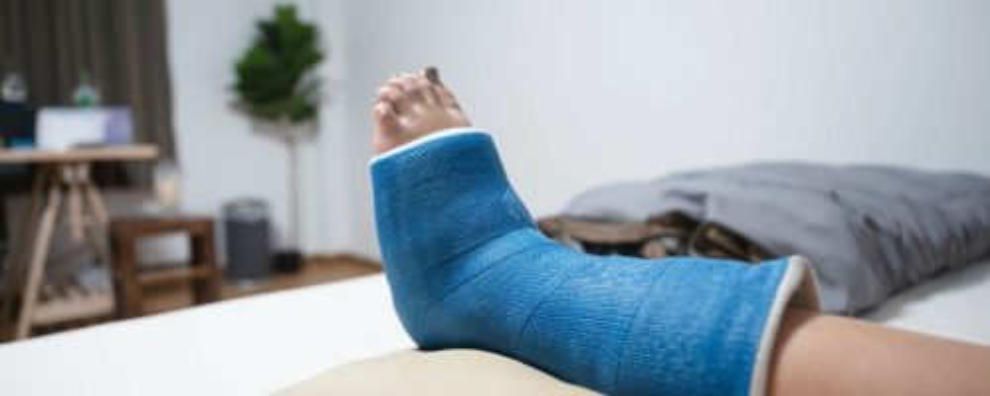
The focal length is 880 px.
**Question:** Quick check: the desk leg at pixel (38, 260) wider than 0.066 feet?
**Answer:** yes

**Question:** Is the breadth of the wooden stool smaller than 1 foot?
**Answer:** no

